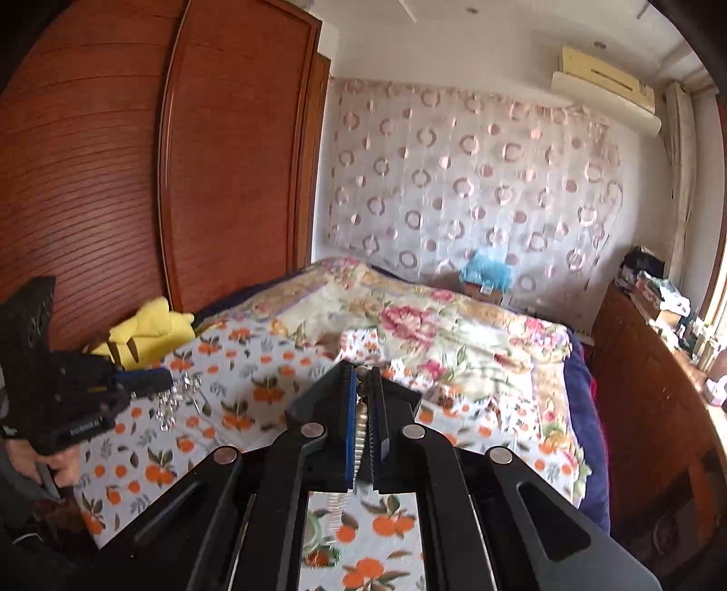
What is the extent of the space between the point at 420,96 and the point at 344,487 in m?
2.26

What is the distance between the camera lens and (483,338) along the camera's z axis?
3.640 ft

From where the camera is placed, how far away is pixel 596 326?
1563mm

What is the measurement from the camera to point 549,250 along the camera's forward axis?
1.64m

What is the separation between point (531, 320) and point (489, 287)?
58.7cm

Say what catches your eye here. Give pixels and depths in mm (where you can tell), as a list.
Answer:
- yellow plush toy (150, 328): 583 mm
- wooden wardrobe (159, 159): 623 mm
- air conditioner (605, 87)

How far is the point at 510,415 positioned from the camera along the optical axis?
70.9 centimetres

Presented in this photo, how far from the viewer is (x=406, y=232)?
6.896ft

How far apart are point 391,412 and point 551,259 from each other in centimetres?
208.3

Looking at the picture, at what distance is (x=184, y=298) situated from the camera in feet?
2.98

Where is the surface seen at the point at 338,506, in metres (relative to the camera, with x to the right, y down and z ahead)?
(-0.026, 0.222, 0.253)

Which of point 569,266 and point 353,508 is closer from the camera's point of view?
point 353,508

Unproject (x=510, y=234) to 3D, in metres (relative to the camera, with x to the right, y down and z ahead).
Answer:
(1.068, -0.518, 1.776)

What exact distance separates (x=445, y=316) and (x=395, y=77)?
6.055 ft

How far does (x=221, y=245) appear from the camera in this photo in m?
1.01

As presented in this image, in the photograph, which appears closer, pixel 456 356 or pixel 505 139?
pixel 456 356

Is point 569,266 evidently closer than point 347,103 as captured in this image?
Yes

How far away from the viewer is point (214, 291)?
3.431ft
